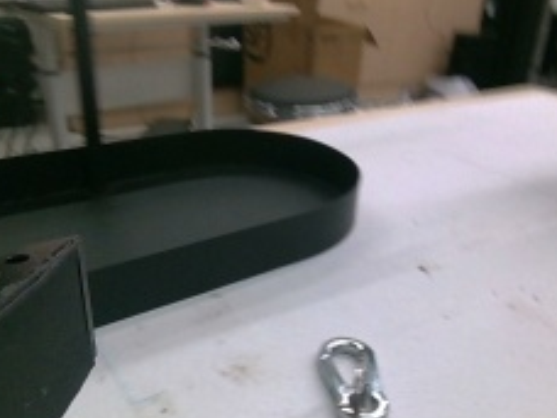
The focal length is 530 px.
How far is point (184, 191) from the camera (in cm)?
37.1
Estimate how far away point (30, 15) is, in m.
1.366
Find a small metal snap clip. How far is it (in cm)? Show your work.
Location: (353, 385)
Edge pixels: (330, 396), (377, 375)
Apparent size = √((377 - 330)² + (396 - 375)²) = 51 px
Actual size ≈ 2.1 cm
Distance = focal length · actual size / apparent size = 530 · 2.1 / 51 = 21.8 cm
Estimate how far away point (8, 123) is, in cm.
253.3
